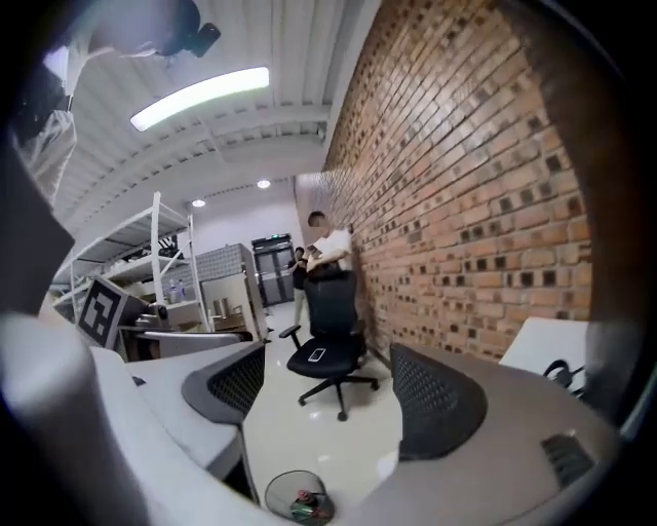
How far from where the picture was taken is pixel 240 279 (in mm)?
2303

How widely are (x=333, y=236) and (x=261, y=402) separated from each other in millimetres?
1711

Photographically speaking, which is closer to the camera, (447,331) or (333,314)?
(447,331)

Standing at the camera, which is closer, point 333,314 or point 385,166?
point 385,166

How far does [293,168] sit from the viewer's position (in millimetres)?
1947

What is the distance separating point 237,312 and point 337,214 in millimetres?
2105

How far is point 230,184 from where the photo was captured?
1.821 meters

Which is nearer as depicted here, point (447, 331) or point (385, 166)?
point (447, 331)

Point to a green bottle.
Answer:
(306, 506)

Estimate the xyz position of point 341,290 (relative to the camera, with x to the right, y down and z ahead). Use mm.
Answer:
(94, 216, 1324)

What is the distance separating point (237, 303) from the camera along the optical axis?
2244 millimetres

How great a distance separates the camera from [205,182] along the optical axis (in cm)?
162.1

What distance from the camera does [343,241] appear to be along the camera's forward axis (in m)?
1.404

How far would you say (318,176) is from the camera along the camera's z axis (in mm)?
2360

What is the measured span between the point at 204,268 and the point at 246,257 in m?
0.769

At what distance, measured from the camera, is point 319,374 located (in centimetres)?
87.7

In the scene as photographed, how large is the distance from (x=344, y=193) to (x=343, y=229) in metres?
0.435

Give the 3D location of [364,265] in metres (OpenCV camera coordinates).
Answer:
(0.334, 0.003, 1.478)
